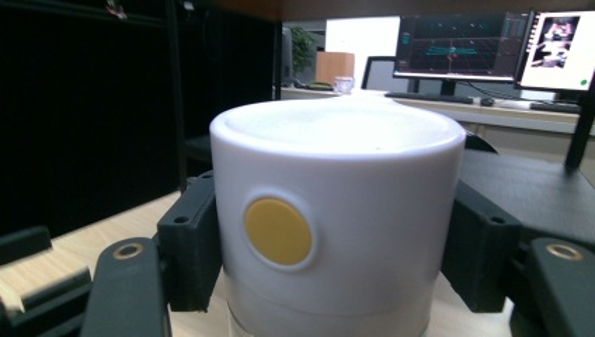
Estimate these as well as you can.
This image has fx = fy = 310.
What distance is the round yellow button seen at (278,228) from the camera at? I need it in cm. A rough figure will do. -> 6
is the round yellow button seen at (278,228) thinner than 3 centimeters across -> yes
